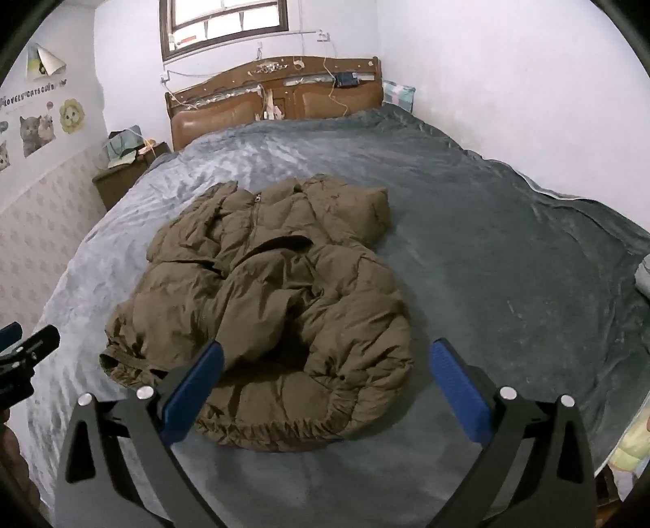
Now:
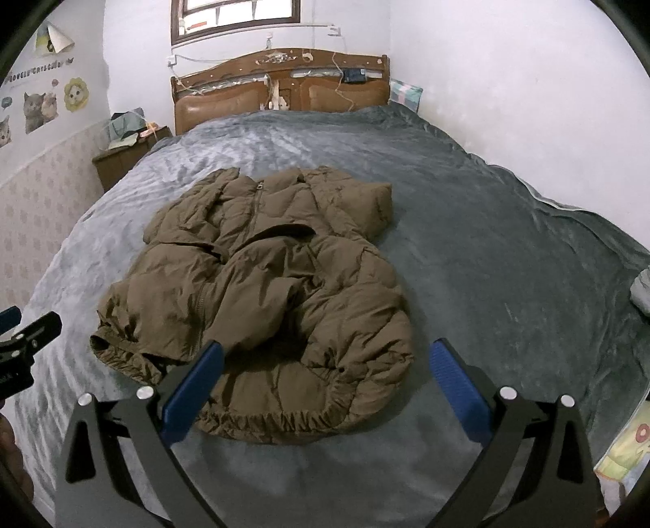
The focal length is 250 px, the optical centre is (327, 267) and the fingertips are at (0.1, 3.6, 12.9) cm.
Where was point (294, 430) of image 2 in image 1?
[299, 437]
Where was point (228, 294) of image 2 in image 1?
[228, 309]
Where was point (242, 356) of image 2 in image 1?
[246, 368]
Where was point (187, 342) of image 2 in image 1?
[191, 357]
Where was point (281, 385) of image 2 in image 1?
[285, 394]
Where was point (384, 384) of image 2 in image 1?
[385, 389]
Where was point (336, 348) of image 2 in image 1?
[336, 356]
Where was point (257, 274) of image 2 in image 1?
[256, 287]
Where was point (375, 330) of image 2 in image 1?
[374, 337]
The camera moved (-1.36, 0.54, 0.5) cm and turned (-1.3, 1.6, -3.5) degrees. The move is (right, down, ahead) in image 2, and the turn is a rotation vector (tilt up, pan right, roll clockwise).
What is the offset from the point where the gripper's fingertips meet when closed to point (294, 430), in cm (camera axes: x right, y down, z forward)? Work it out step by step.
Match in image 1: (299, 437)
Lens distortion: too large to triangulate
Estimated depth ≈ 22.2 cm
Right of the camera ≈ -3.4 cm
Down from the camera ≈ 17.3 cm
From the fingertips = (right, down, depth) - fingertips = (-3.4, 17.3, 22.2) - (0.1, 3.6, 12.9) = (-3.5, 13.7, 9.3) cm
If I closed now, would that point be between the fingertips? no
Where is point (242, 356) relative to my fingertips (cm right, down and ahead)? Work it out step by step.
Match in image 1: (246, 368)
Lens distortion: small
Without the rotation = (246, 368) rotated by (1.3, -1.6, 3.5) degrees = (233, 357)
Shift in x = 233 - 242 = -9 px, too small to triangulate
Estimated depth ≈ 29.7 cm
Right of the camera ≈ -11.0 cm
Down from the camera ≈ 11.6 cm
From the fingertips = (right, down, depth) - fingertips = (-11.0, 11.6, 29.7) - (0.1, 3.6, 12.9) = (-11.1, 8.0, 16.8) cm
If I closed now, would that point be between the fingertips? no
